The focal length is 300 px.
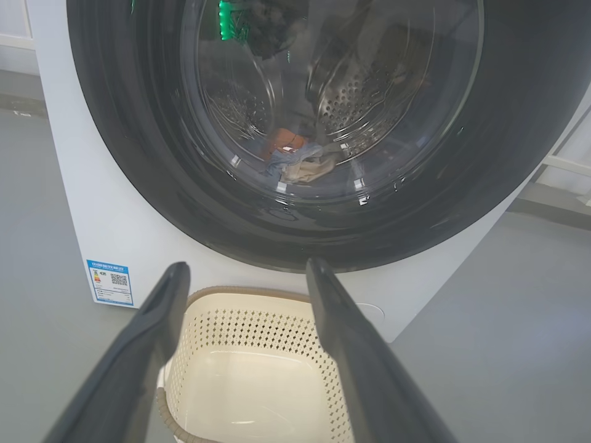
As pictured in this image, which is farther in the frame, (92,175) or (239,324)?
(239,324)

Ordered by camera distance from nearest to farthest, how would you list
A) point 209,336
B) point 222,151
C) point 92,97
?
point 92,97 < point 222,151 < point 209,336

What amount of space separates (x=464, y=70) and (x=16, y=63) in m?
1.227

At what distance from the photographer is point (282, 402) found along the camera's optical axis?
1.600 ft

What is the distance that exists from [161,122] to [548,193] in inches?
64.38

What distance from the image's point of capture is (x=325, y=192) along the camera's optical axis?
1.305 feet

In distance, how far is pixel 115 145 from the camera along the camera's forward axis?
289 millimetres

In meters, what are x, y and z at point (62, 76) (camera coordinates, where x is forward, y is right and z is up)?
(0.270, -0.236, 0.148)

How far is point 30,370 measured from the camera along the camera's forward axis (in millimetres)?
396

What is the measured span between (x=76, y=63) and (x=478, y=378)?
2.576ft

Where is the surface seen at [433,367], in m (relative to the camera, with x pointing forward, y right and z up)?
(0.596, 0.256, -0.274)

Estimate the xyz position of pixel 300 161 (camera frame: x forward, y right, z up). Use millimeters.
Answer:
(420, 8, 83)

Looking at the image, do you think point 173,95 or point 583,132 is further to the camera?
point 583,132

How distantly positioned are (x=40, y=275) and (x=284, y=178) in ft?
1.662

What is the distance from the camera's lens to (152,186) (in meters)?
0.319

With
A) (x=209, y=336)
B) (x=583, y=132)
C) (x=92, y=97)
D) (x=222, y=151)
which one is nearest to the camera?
(x=92, y=97)

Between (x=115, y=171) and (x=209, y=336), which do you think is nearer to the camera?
(x=115, y=171)

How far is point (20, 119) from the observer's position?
748 millimetres

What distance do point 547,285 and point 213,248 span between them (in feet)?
3.253

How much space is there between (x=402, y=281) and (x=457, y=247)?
3.70 inches

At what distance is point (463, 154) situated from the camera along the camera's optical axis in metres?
0.336

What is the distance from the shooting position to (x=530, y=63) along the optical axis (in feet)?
0.929

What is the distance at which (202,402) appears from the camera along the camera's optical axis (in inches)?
17.58
